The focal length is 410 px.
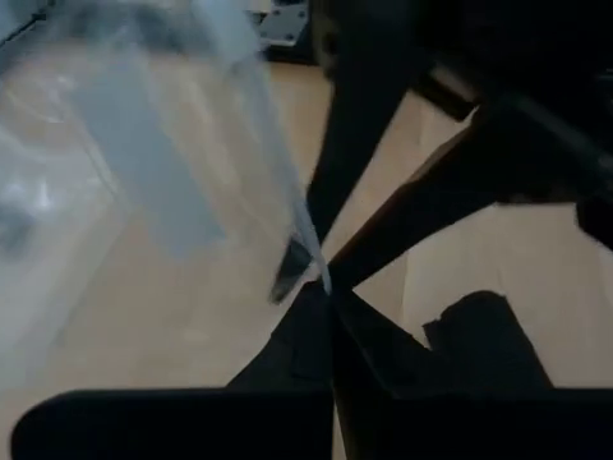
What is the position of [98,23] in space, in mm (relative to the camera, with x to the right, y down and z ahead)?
(-263, -262, 514)

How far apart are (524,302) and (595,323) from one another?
42mm

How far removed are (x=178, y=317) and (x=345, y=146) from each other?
0.200m

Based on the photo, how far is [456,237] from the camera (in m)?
0.307

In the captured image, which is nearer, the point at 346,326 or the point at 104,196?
the point at 346,326

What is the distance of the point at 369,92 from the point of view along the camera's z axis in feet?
0.342

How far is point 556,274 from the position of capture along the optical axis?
0.286 meters

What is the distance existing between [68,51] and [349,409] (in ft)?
1.821

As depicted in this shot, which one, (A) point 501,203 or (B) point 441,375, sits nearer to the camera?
(B) point 441,375

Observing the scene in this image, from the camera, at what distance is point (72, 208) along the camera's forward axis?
0.329 m

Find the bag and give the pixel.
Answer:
(139, 168)

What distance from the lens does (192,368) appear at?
247mm

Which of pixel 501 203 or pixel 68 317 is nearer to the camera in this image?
pixel 501 203

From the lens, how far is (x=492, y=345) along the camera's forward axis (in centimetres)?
21.8

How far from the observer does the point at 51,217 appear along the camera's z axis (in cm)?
32.2

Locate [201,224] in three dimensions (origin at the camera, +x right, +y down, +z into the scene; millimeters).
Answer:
(-84, -4, 326)

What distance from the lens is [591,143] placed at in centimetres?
10.1

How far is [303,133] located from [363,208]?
10.6 cm
